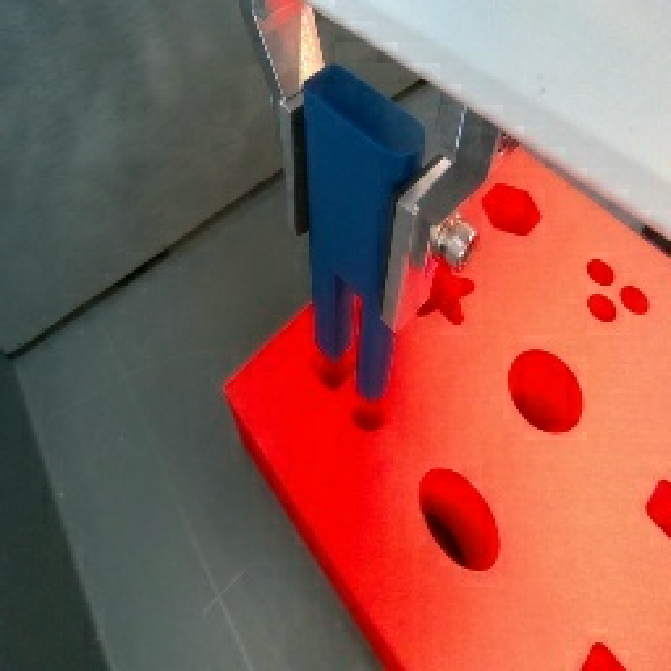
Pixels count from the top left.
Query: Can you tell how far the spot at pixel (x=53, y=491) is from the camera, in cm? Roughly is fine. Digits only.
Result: 23
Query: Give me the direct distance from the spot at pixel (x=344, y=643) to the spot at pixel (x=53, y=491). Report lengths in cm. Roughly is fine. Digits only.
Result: 17
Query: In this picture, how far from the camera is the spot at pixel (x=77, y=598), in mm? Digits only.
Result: 202
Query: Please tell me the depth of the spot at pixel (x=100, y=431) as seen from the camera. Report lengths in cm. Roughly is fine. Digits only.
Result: 25
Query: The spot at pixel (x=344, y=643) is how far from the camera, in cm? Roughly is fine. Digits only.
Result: 20
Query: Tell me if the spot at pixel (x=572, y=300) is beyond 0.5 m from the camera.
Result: Nope
